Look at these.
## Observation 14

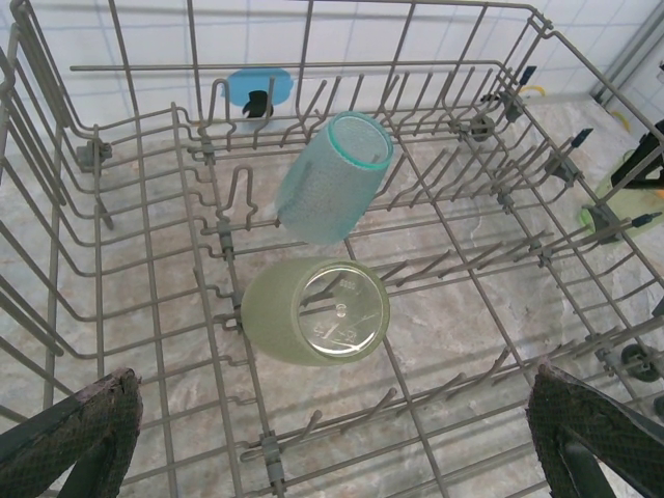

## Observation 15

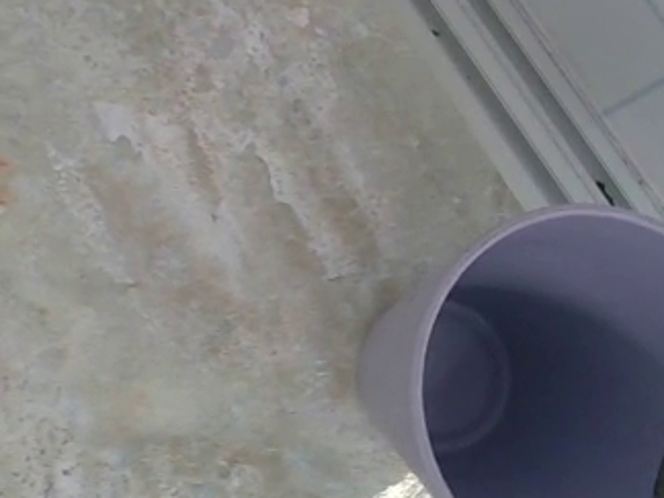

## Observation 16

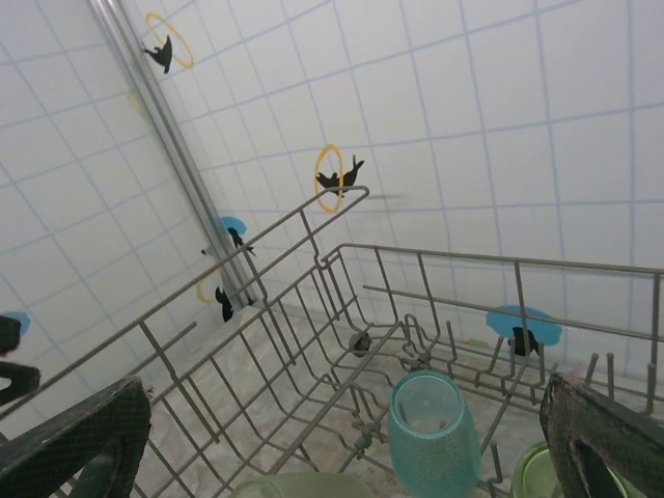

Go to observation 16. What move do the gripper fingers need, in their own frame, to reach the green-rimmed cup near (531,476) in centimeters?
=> For the tool tip to get to the green-rimmed cup near (531,476), move it 11.5 centimeters to the right, 15.6 centimeters down and 8.9 centimeters forward.
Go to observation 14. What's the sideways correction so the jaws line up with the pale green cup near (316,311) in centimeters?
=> Relative to the jaws, the side-to-side position of the pale green cup near (316,311) is 0.9 centimeters to the left.
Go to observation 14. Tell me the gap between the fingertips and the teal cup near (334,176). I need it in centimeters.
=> The distance from the fingertips to the teal cup near (334,176) is 22.0 centimeters.
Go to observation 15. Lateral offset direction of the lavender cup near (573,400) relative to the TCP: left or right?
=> In the photo, the lavender cup near (573,400) is found to the right of the gripper.
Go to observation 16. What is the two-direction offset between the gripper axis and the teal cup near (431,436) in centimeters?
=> For the TCP to aim directly at the teal cup near (431,436), the required in-plane correction is 6.2 centimeters to the right and 16.7 centimeters down.
